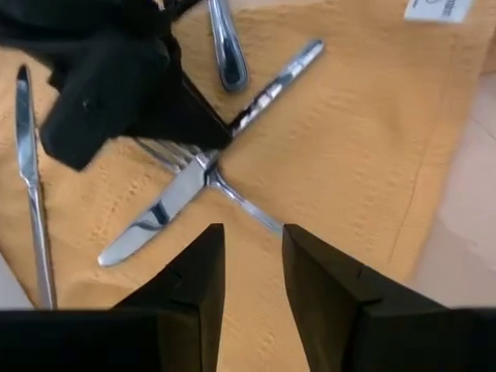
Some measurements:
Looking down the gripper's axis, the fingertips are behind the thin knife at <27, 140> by 18.7 centimetres.
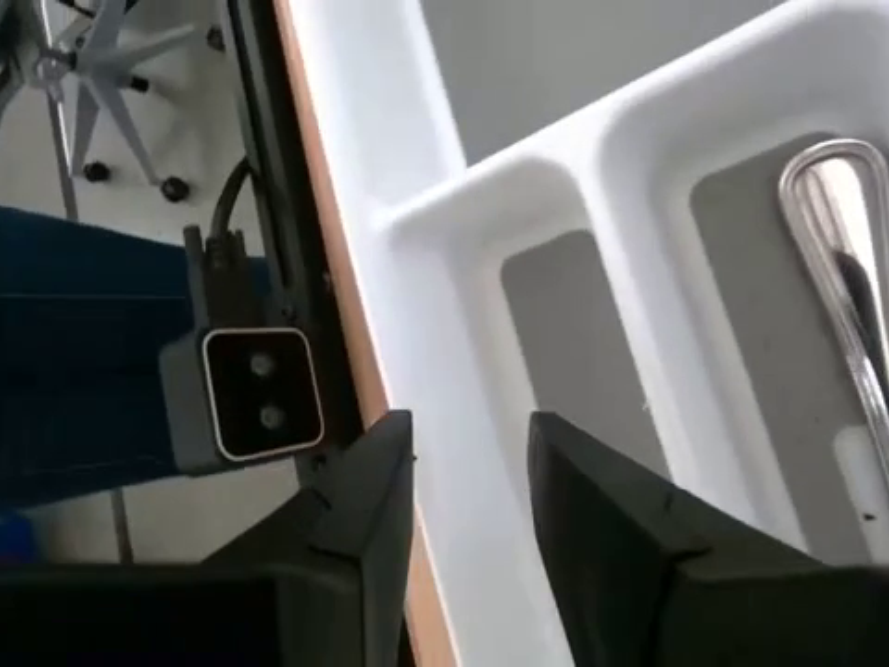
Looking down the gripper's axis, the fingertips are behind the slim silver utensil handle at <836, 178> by 3.8 centimetres.
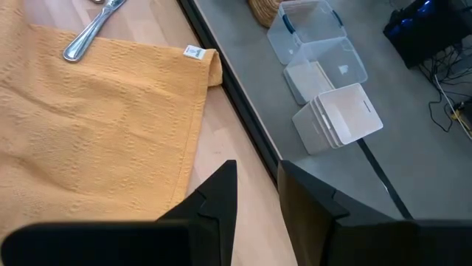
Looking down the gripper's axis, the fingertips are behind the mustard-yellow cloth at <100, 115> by 19.7 centimetres.
